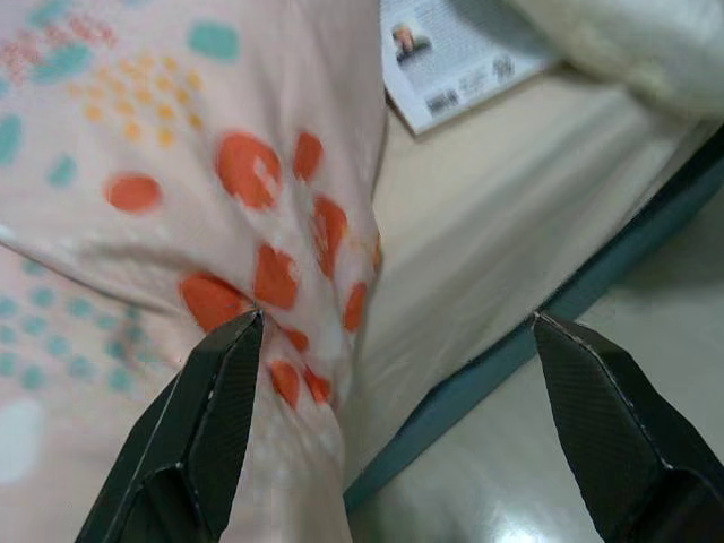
Is the camera closer to the spot at (194, 76) than to the spot at (191, 224)? True or false?
false
Depth of the spot at (371, 364) from the viewer? No need to be exact.
about 36 cm
Which lies at the greater depth: the spot at (229, 444) or the spot at (75, 121)?
the spot at (75, 121)
how far is it the spot at (194, 76) to the spot at (448, 149)
No need to be exact.
about 21 cm
